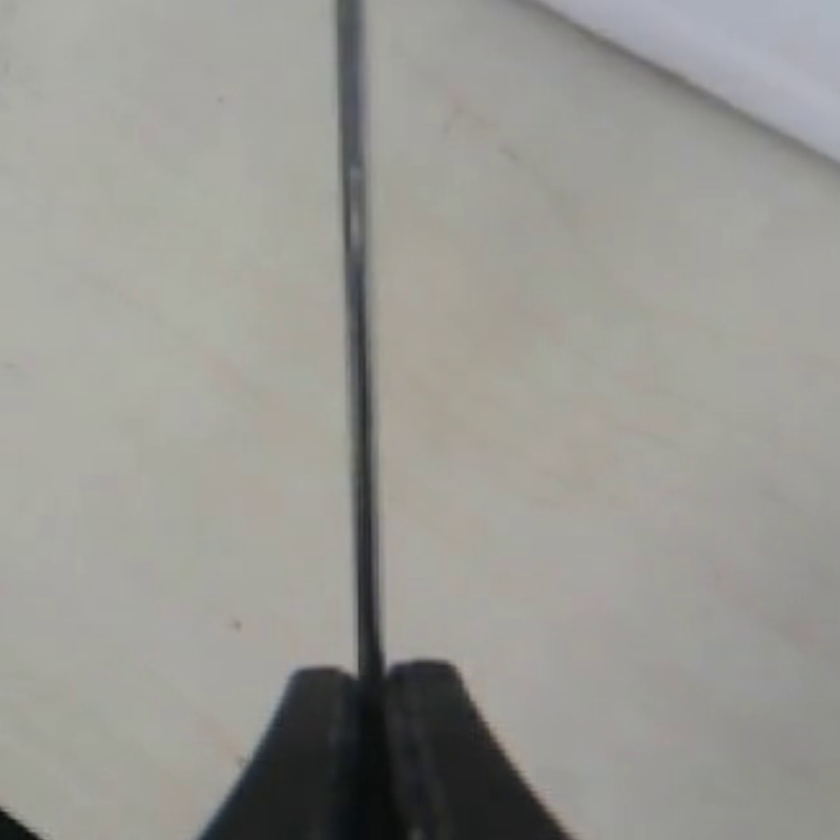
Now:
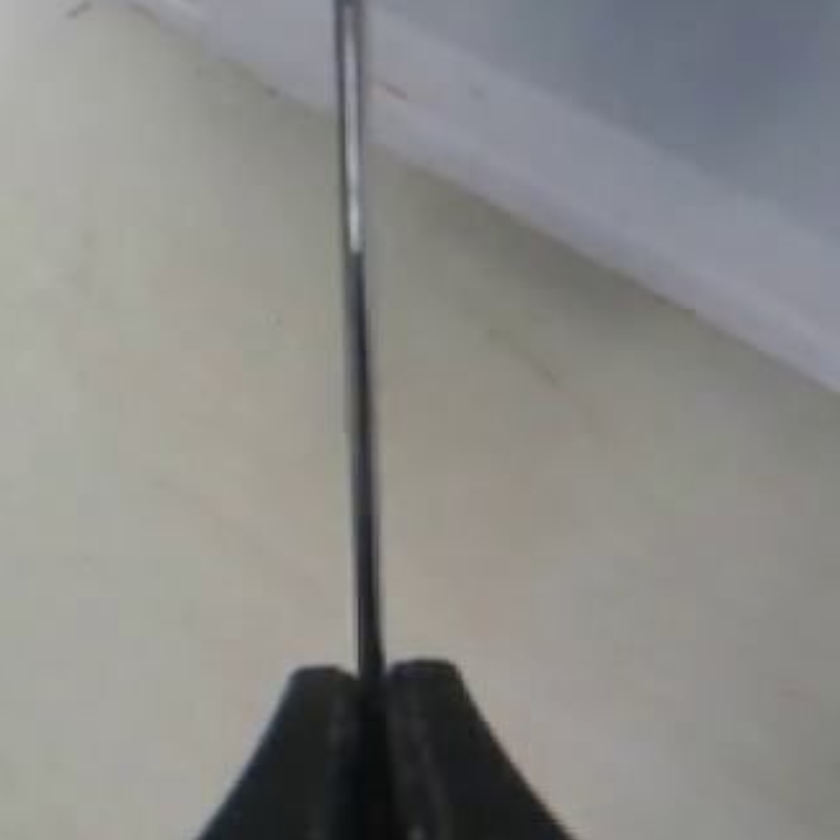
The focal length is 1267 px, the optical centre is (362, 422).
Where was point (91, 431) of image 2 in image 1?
[24, 223]
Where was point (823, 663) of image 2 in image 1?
[808, 464]
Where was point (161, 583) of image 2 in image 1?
[103, 389]
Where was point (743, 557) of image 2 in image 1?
[728, 353]
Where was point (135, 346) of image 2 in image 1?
[70, 127]
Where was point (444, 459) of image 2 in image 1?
[409, 251]
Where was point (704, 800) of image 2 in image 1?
[677, 609]
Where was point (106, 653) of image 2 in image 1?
[46, 464]
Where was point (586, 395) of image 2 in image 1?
[564, 177]
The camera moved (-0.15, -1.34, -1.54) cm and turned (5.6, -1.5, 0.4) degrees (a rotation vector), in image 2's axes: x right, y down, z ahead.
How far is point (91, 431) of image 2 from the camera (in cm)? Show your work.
In image 1: (24, 223)
Lens distortion: small
Without the rotation = (24, 223) rotated by (-5.6, 1.5, -0.4) degrees = (62, 351)
Parallax in y = 351 − 431 = -80 px
Pixels from centre = 351 − 422 = -71 px
Depth = (focal length × move down − pixels from centre × move ahead) ÷ parallax = (1267 × (-1.34) − (-71) × (-1.54)) ÷ (-80) = (-1697.78 − 109.34) ÷ (-80) = -1807.12 ÷ (-80) = 22.6 cm
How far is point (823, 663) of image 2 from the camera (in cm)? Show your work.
In image 1: (808, 464)
Lens distortion: small
Without the rotation = (808, 464) rotated by (-5.6, 1.5, -0.4) degrees = (850, 586)
Parallax in y = 586 − 663 = -77 px
Pixels from centre = 586 − 422 = 164 px
Depth = (focal length × move down − pixels from centre × move ahead) ÷ parallax = (1267 × (-1.34) − 164 × (-1.54)) ÷ (-77) = (-1697.78 − (-252.56)) ÷ (-77) = -1445.22 ÷ (-77) = 18.8 cm
